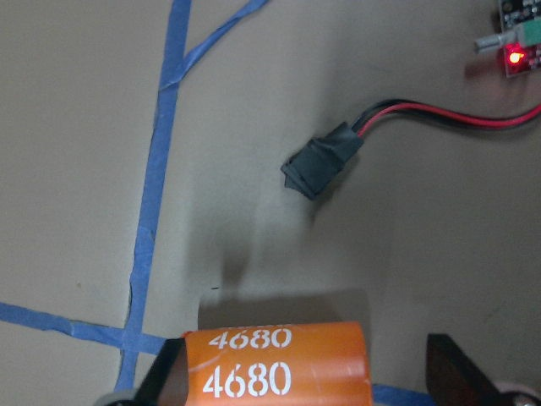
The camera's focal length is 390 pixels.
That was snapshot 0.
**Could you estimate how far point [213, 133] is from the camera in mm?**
192

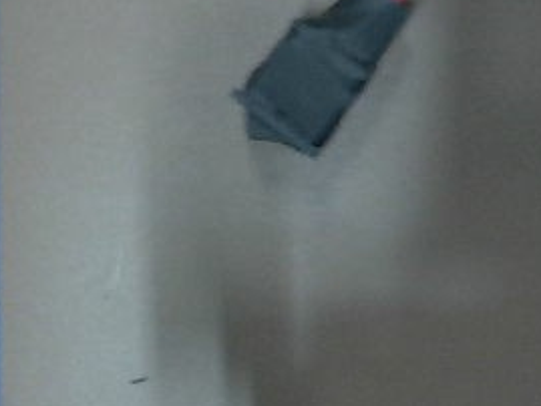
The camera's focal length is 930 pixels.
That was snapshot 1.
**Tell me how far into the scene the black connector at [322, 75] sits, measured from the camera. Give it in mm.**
188

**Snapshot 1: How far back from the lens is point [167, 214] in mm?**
211

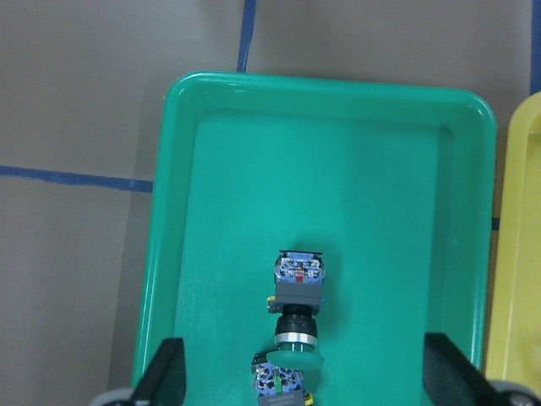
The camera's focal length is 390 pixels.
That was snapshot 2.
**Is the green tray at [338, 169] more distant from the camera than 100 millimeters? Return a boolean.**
True

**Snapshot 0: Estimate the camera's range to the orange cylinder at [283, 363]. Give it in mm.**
156

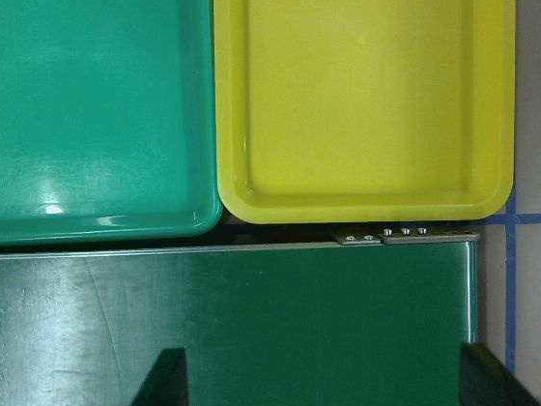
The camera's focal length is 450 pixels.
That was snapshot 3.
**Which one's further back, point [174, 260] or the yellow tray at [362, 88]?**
yellow tray at [362, 88]

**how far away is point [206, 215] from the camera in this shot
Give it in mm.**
400

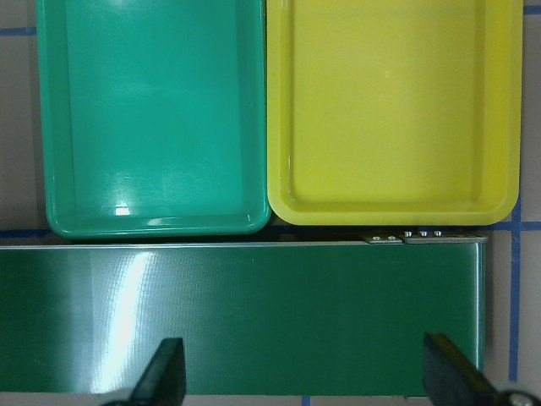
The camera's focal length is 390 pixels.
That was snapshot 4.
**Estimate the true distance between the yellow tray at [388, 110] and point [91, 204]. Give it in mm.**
359

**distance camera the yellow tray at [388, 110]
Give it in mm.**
440

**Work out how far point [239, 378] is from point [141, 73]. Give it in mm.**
350

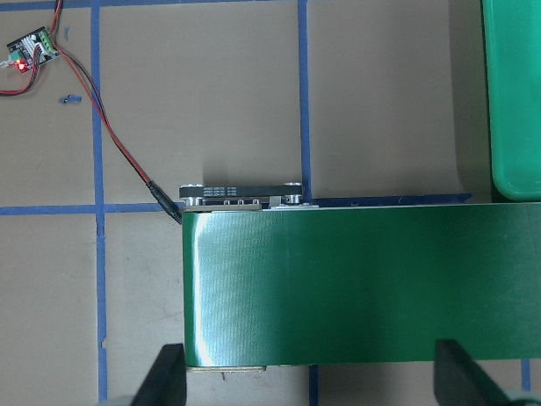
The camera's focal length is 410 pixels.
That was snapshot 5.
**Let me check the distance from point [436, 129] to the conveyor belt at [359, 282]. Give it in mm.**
204

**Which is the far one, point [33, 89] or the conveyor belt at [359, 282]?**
point [33, 89]

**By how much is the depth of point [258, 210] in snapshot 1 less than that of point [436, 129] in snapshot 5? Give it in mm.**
255

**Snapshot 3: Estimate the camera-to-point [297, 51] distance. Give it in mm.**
412

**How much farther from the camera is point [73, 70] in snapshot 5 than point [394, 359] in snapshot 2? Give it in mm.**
170

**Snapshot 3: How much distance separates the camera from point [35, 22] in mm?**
406

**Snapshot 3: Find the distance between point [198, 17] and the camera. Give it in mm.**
390

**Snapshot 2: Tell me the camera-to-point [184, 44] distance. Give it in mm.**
336

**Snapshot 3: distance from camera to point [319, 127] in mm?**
417

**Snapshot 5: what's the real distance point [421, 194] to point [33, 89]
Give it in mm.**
464

